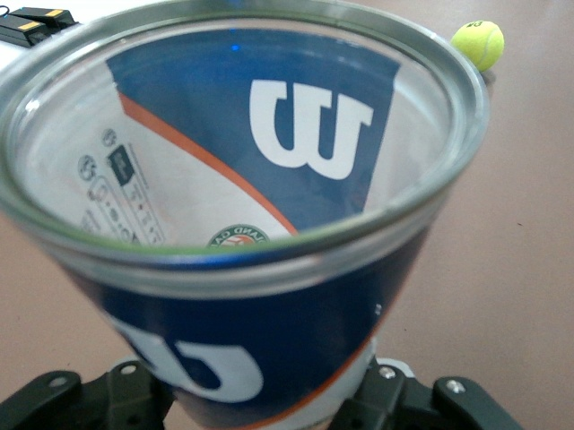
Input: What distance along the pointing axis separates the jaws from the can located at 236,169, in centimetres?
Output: 1.2 centimetres
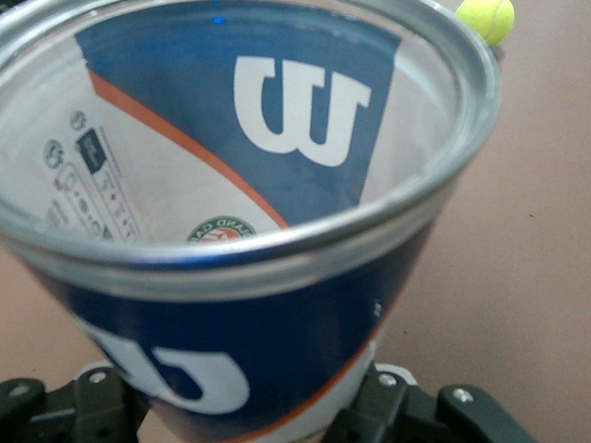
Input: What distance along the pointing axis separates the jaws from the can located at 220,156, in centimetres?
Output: 1.1 centimetres
